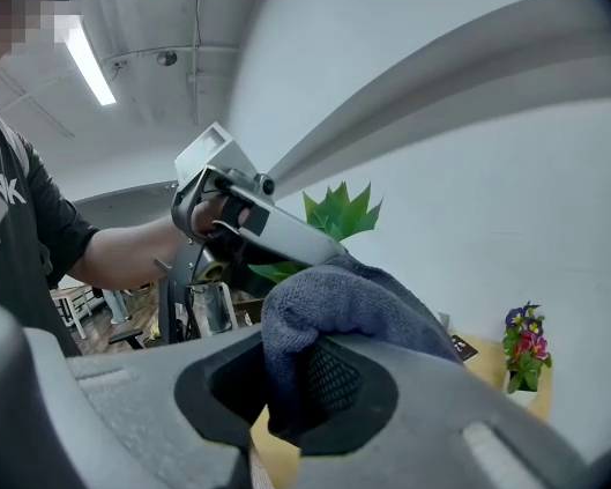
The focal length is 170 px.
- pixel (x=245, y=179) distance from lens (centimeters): 15.1
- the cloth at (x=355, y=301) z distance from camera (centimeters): 8.4
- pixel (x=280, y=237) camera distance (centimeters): 12.0
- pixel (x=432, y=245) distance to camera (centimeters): 48.6
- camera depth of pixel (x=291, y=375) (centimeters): 7.6
